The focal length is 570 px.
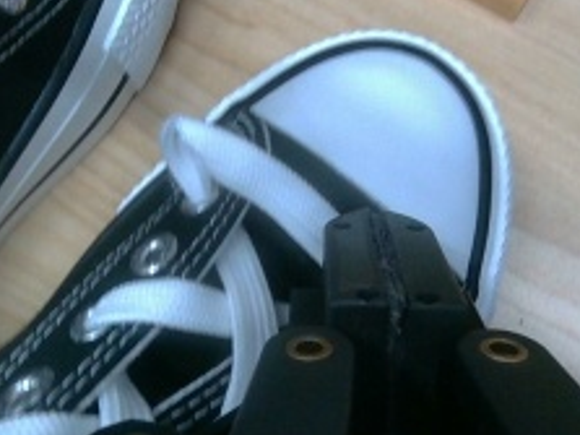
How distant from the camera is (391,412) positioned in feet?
0.271

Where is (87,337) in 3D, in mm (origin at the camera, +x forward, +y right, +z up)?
(103, -36, -22)

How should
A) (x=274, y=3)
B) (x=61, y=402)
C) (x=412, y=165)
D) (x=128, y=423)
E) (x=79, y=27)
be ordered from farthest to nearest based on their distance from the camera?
1. (x=274, y=3)
2. (x=412, y=165)
3. (x=79, y=27)
4. (x=61, y=402)
5. (x=128, y=423)

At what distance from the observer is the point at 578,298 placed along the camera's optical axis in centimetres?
15.8

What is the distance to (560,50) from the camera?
18.6 cm

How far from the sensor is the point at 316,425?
2.37 inches

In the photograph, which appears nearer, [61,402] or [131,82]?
[61,402]

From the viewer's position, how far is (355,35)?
18.7 cm

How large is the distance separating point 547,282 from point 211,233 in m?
0.107

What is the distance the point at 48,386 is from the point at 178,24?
131mm

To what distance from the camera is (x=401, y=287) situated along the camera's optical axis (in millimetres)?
85

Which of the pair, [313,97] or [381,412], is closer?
[381,412]

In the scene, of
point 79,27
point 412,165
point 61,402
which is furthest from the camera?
point 412,165

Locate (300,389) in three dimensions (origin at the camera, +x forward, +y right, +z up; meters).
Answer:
(0.066, 0.001, -0.020)

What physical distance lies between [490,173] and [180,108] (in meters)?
0.097

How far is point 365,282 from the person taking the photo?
0.086m

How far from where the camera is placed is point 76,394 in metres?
0.097

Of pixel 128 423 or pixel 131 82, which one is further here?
pixel 131 82

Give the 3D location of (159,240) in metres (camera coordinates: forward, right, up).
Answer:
(0.098, -0.022, -0.004)

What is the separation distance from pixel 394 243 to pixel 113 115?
0.110 meters

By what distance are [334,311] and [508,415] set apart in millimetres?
28

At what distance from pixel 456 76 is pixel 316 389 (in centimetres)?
14.1

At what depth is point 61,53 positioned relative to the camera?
0.478ft
